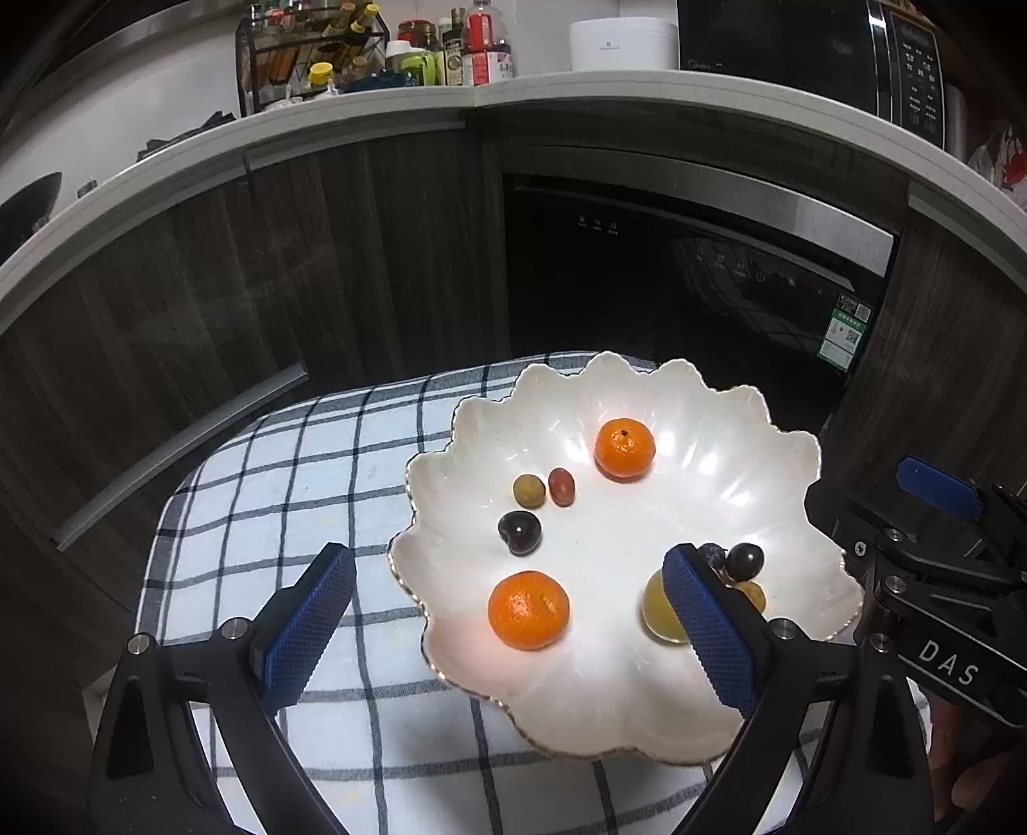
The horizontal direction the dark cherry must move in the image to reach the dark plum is right.
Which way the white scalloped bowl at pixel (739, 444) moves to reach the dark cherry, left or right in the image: left.
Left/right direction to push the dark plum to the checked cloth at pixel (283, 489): left.
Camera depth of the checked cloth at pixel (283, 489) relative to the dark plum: farther.
